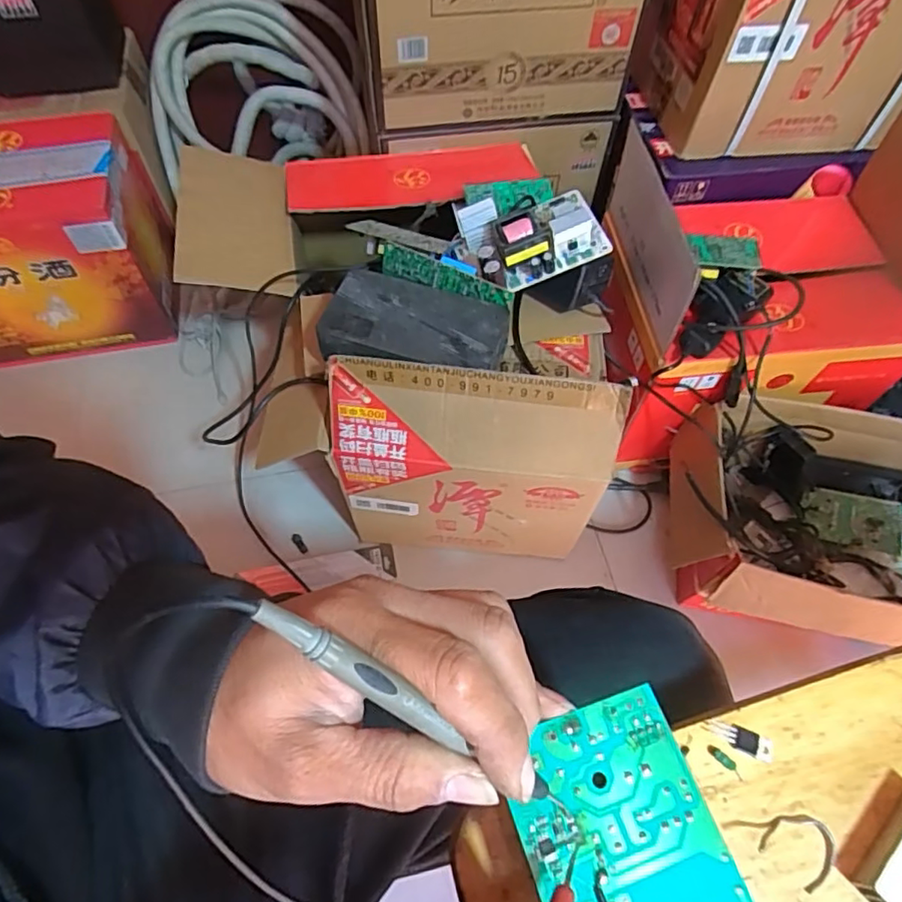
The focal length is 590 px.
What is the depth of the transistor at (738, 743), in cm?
27.2
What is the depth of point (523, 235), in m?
0.643
